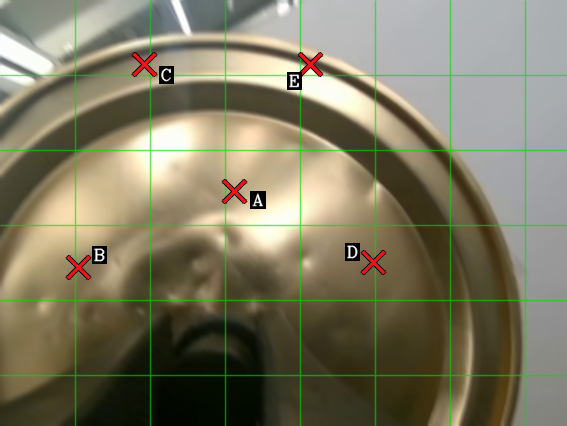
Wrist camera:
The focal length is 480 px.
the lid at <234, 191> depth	138 millimeters
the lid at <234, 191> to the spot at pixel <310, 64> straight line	42 millimeters
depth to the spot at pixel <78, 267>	135 millimeters
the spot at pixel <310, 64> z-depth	132 millimeters
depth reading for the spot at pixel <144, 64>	130 millimeters
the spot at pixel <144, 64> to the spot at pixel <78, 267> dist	61 millimeters
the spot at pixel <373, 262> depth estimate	141 millimeters
